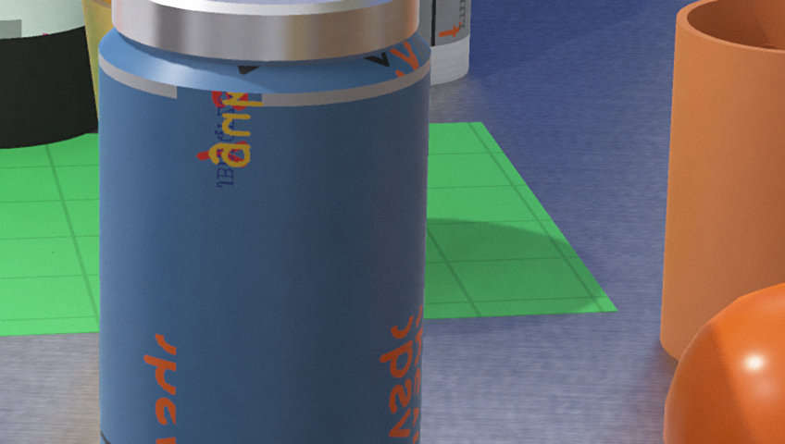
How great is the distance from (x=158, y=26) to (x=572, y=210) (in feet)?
1.19

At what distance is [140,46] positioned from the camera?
81.1 cm

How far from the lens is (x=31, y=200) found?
1138 mm

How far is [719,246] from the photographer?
984mm

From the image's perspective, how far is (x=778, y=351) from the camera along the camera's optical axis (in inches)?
32.61

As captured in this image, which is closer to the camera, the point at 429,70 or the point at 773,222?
the point at 429,70

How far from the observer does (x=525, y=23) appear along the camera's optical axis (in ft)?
4.51

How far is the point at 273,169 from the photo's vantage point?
0.80 metres

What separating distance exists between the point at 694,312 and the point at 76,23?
0.30 m

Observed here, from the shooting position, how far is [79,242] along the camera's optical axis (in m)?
1.10

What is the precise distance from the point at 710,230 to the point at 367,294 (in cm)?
19.3

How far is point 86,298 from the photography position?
104.6 centimetres

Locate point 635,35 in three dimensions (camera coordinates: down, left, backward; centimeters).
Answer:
(-7.4, -9.7, -136.0)

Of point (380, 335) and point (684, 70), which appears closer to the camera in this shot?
point (380, 335)

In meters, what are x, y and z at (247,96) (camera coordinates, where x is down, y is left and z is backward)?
(-0.029, 0.034, -0.794)

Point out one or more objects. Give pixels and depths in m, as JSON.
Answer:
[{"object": "mug", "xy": [724, 163], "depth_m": 0.976}]

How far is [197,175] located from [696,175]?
22.6cm
